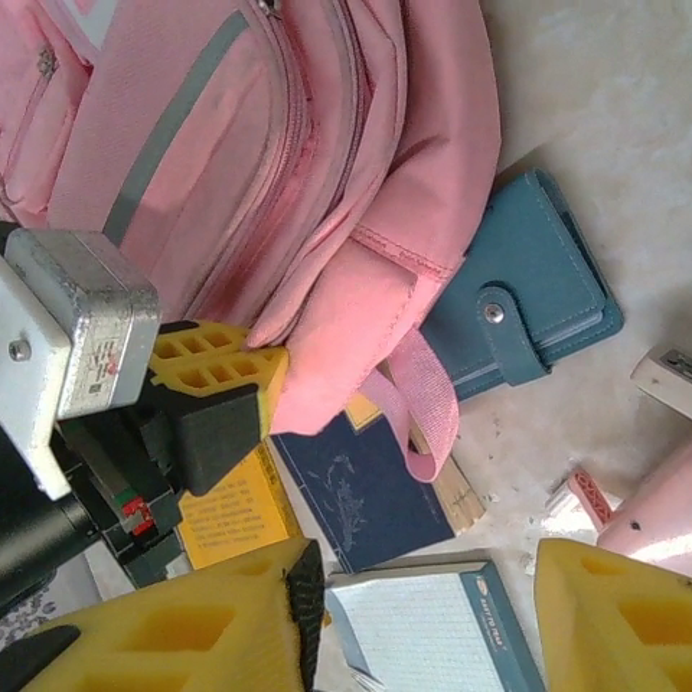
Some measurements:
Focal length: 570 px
The distance separating the pink bag fabric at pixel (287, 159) from the fingertips is 7.4 inches.
The distance separating the book at pixel (434, 627) from the fingertips is 11.2 inches.
